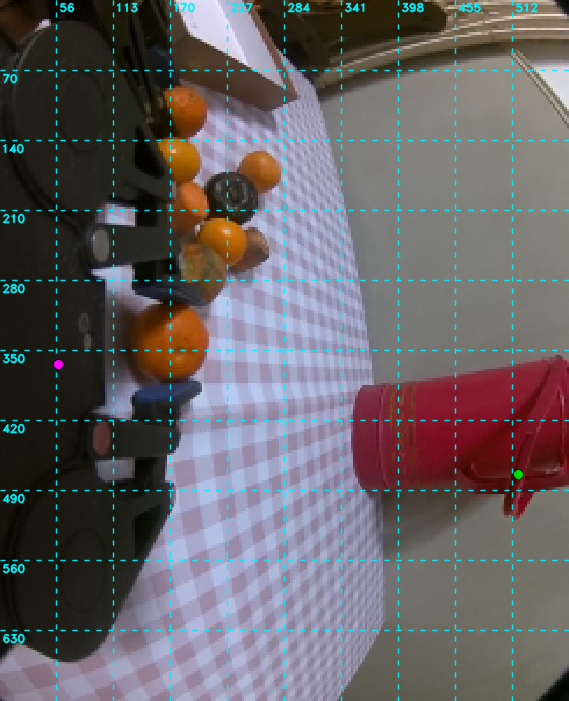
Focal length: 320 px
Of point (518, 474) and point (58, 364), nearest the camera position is point (58, 364).
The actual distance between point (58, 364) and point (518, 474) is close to 35.6 centimeters.
